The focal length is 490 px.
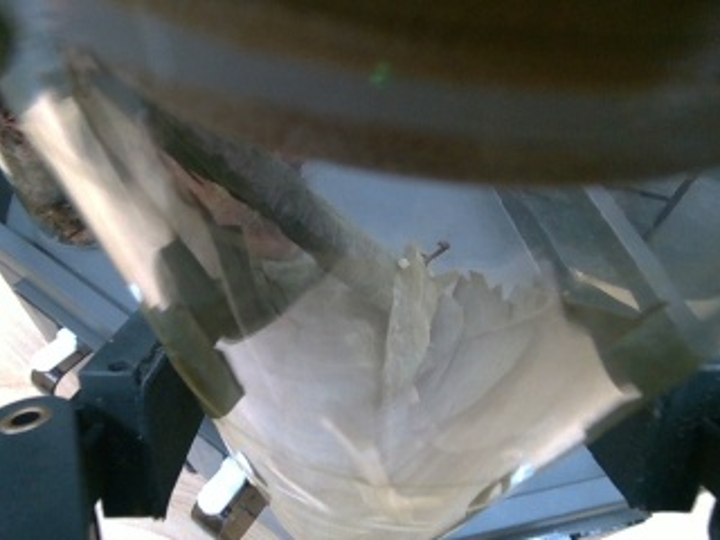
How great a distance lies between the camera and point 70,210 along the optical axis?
23.4cm

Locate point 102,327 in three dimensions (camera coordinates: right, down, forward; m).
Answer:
(-0.113, 0.025, 0.208)

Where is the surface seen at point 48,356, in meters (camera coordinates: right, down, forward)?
(-0.149, 0.042, 0.225)

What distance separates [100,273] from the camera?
24.3cm

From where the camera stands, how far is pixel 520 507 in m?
0.20

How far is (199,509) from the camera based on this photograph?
0.19m

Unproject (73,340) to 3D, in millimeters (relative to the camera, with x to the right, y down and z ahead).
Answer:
(-138, 34, 227)

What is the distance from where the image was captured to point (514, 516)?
7.74 inches

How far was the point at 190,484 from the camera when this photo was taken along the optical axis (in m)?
0.30

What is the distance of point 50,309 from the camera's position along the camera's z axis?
228mm

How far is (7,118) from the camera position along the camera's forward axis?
192 millimetres

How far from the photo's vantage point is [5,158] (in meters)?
0.21
